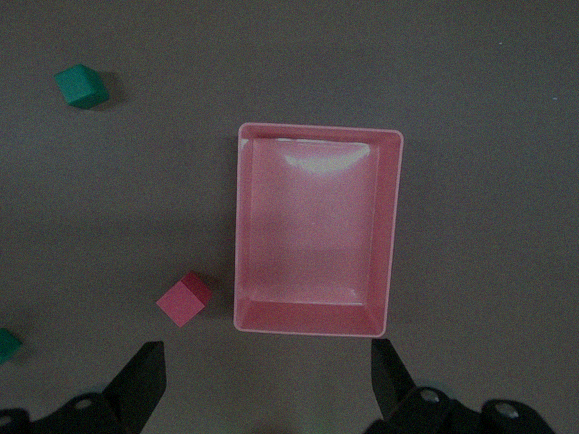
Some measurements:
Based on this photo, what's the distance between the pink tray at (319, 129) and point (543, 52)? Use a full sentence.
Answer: The real-world distance between the pink tray at (319, 129) and point (543, 52) is approximately 40.9 centimeters.
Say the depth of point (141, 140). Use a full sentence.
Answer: The depth of point (141, 140) is 60.5 centimeters.
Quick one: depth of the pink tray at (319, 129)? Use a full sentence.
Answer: Measured from the camera, the pink tray at (319, 129) is 51.1 centimeters away.
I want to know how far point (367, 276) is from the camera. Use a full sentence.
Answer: The camera sees point (367, 276) at a depth of 63.5 centimeters.
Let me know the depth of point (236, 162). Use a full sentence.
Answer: The estimated depth of point (236, 162) from the camera is 60.9 centimeters.
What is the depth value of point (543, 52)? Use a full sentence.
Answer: The depth of point (543, 52) is 57.6 centimeters.
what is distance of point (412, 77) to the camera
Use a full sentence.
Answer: The estimated depth of point (412, 77) from the camera is 58.5 centimeters.
